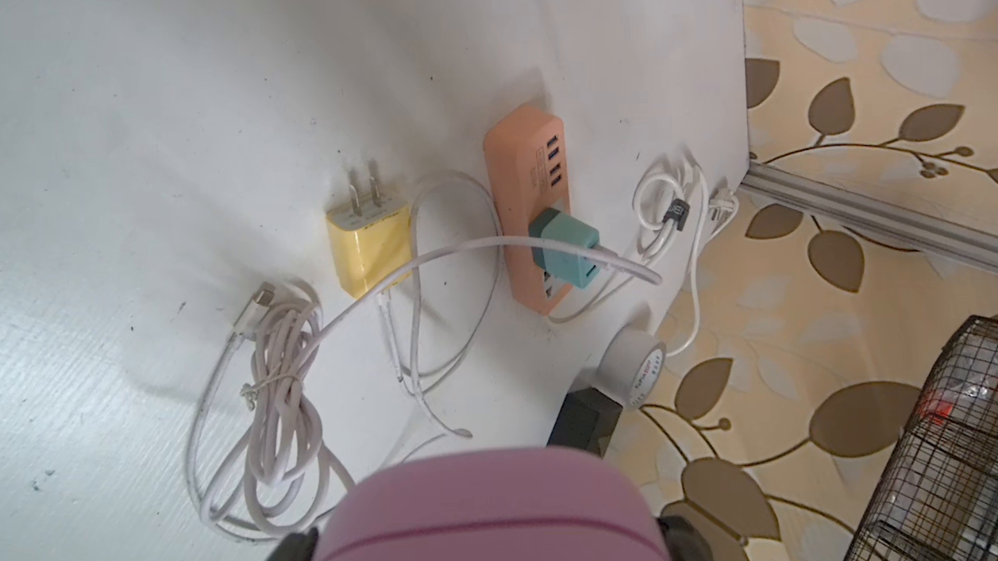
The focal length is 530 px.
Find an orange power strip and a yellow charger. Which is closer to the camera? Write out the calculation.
Orange power strip: pixel (525, 140), depth ≈ 34.0 cm
Yellow charger: pixel (367, 224), depth ≈ 27.6 cm
Compare the depths: 27.6 < 34.0
Answer: yellow charger
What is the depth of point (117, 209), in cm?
21.0
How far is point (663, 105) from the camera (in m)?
0.532
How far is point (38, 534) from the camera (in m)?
0.234
